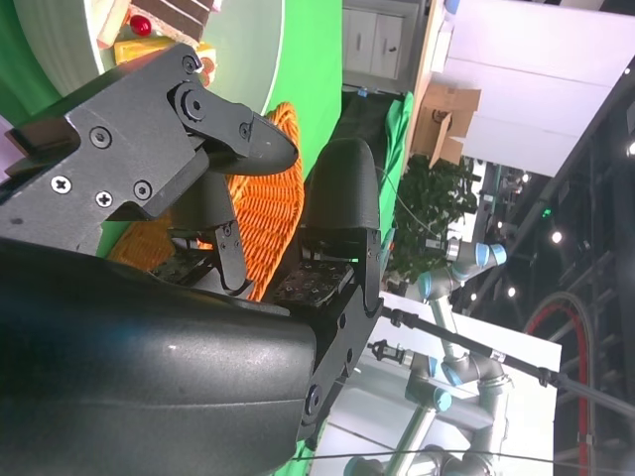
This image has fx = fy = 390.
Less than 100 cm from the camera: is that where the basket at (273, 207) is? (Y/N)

Y

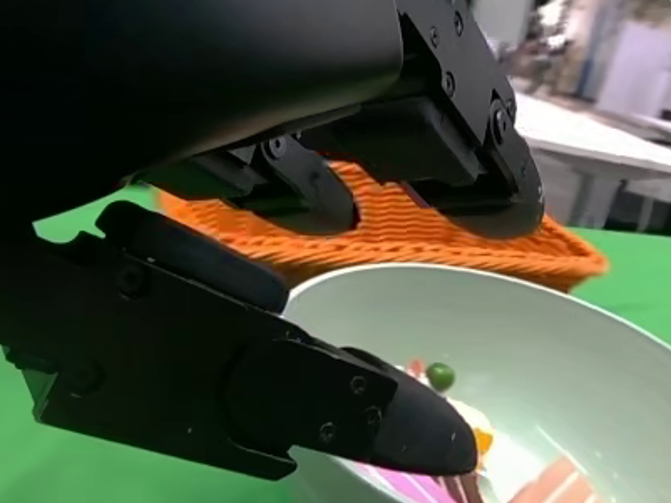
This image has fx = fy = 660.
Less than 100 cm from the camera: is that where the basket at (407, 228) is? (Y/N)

Y

